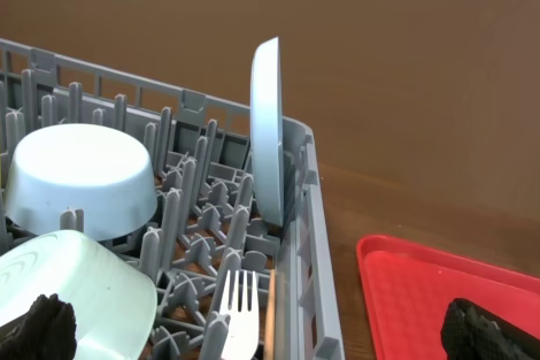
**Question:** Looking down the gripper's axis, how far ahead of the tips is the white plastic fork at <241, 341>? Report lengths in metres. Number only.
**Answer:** 0.083

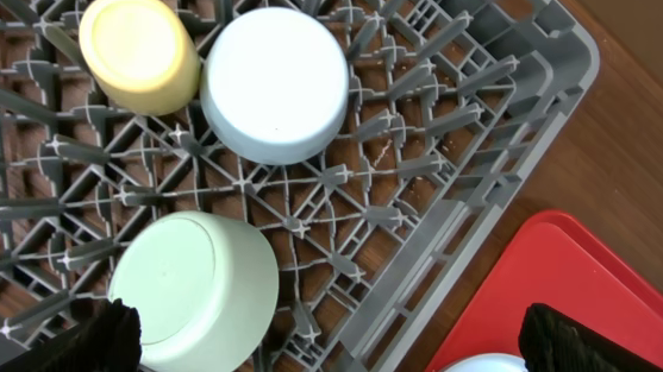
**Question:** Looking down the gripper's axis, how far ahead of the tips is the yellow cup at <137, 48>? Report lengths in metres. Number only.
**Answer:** 0.163

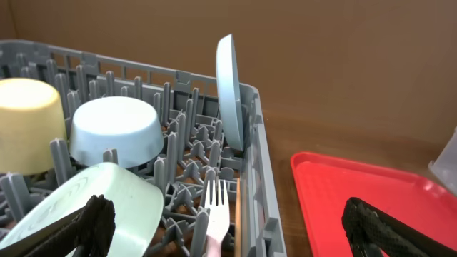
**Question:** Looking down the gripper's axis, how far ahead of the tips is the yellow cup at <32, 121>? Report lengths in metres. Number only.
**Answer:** 0.133

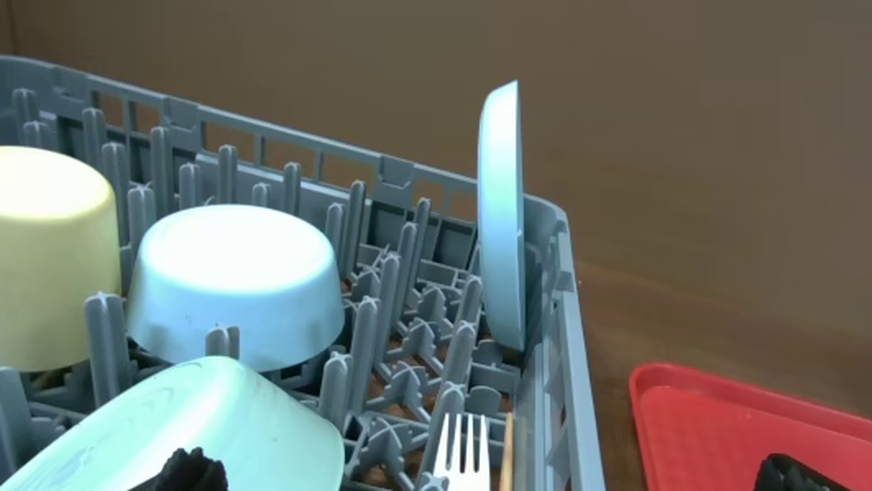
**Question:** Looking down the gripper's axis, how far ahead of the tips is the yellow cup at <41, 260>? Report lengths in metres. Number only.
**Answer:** 0.135

